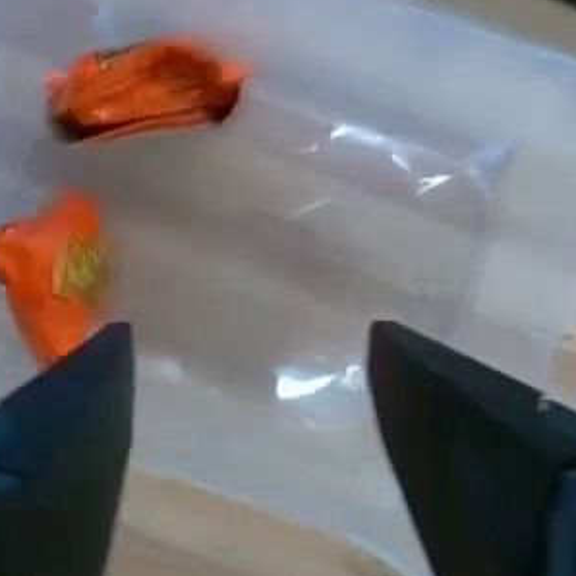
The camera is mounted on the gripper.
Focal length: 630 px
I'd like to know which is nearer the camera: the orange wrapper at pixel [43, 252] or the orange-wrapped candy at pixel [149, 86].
the orange wrapper

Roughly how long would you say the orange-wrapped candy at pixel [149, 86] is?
around 6.5 centimetres

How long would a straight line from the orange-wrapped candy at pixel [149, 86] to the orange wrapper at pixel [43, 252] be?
around 6.9 centimetres

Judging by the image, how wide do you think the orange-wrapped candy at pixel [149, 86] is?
around 3.0 centimetres

